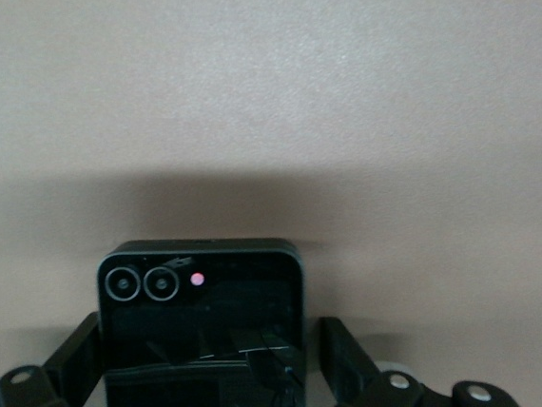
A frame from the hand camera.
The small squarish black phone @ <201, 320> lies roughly 4.2 cm from the fingertips.
